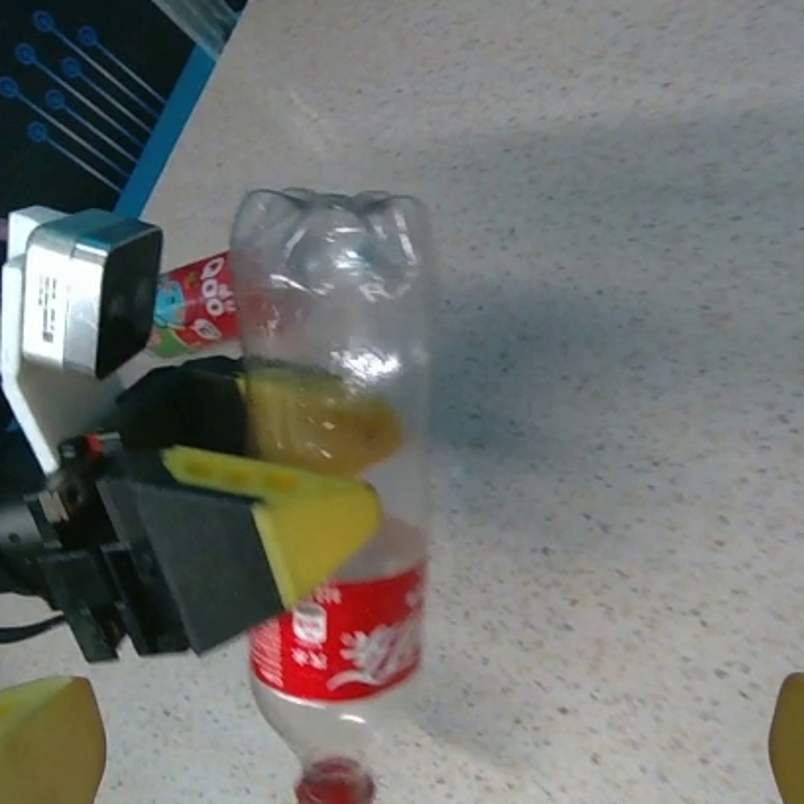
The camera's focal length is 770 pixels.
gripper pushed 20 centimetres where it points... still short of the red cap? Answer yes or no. No
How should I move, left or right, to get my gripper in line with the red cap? Left
